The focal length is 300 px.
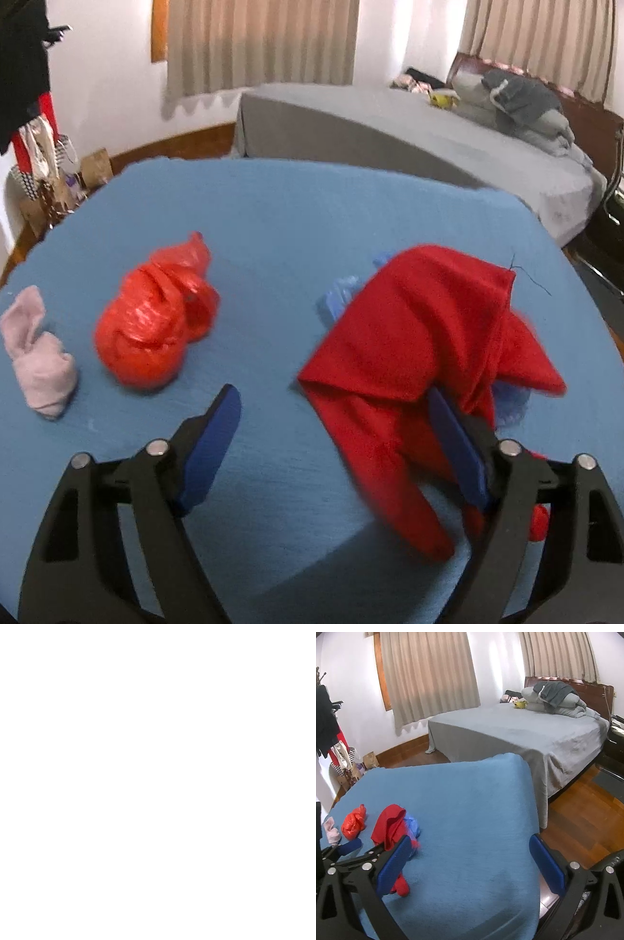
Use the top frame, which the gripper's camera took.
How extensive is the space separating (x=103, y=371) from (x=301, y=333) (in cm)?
11.7

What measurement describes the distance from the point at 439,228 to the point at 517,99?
1545mm

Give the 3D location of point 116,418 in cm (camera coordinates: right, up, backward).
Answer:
(-9.9, -5.2, -11.7)

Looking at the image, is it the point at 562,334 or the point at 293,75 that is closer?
the point at 562,334

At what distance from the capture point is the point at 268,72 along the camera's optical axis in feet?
5.589

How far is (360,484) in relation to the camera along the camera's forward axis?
0.103 m

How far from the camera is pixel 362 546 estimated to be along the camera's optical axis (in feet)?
0.279

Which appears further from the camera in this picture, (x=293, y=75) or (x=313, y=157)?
(x=293, y=75)

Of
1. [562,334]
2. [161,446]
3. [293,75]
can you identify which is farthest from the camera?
[293,75]

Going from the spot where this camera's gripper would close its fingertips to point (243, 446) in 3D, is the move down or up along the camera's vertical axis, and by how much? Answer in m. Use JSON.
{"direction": "down", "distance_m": 0.021}

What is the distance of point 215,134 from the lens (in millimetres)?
1919

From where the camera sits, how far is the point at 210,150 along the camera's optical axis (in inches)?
75.03

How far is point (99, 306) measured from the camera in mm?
166

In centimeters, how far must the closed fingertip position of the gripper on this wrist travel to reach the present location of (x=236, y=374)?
4.8

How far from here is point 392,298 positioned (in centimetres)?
11.7

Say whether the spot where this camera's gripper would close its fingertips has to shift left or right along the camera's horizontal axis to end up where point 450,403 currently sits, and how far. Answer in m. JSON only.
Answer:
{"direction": "right", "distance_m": 0.036}

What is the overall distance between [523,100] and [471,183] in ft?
3.635

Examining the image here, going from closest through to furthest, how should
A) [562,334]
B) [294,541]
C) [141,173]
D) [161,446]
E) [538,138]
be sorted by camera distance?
[161,446] → [294,541] → [562,334] → [141,173] → [538,138]

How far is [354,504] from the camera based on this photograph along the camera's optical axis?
0.097m

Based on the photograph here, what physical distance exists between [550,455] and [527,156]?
1.206 meters

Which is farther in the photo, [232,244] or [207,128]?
[207,128]

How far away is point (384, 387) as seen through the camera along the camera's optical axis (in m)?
0.109

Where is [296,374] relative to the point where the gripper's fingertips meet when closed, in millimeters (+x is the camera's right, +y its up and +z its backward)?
(-18, 6, -9)

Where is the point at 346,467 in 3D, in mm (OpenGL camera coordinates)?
(13, -64, -108)

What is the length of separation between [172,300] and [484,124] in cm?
186.1

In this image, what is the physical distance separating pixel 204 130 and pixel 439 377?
2429 millimetres

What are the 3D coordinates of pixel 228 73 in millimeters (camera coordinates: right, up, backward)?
(-661, 1744, -1565)
